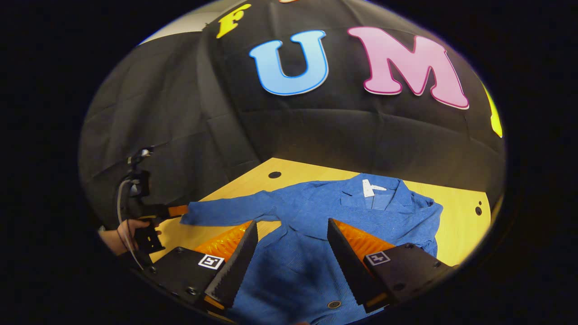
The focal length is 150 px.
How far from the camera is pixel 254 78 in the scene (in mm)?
513

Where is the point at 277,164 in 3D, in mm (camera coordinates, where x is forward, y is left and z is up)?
(685, 61, 6)

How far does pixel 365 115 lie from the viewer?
38.1cm

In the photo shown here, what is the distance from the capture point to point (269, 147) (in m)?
0.744

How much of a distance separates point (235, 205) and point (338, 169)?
41.6 centimetres

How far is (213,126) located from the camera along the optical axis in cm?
73.3

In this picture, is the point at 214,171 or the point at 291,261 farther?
the point at 214,171

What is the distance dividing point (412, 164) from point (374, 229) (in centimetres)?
30.2

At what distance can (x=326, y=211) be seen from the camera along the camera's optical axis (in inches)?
14.16

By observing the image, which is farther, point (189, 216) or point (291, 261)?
point (189, 216)

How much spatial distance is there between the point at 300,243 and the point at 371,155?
1.306 feet

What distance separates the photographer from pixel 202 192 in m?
0.856

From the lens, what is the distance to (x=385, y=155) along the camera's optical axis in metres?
0.417

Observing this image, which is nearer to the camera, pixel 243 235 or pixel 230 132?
pixel 243 235

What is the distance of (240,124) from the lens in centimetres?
77.2

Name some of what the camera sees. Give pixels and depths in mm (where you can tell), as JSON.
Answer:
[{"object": "blue jacket", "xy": [361, 212], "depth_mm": 326}, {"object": "wooden table", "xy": [456, 225]}]

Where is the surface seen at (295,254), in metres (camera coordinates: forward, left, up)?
(0.234, -0.012, -0.196)

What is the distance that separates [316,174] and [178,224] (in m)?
0.573
